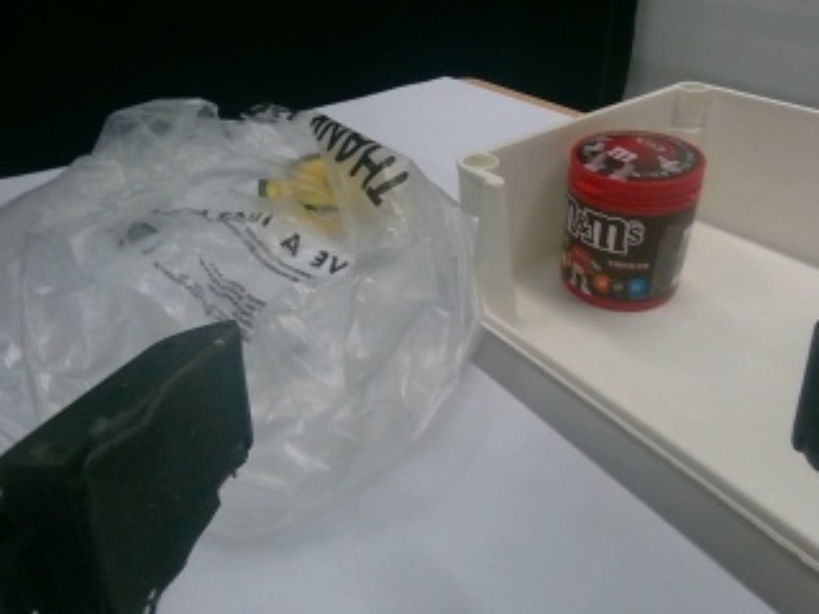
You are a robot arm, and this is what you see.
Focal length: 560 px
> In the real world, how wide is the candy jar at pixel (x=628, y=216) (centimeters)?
5.8 centimeters
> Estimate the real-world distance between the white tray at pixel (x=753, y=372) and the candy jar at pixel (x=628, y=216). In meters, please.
0.092 meters
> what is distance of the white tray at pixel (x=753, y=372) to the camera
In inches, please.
10.0 inches
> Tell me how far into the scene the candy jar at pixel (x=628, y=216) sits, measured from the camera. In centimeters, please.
25.5 centimeters
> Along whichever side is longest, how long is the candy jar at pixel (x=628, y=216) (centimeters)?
9.0 centimeters
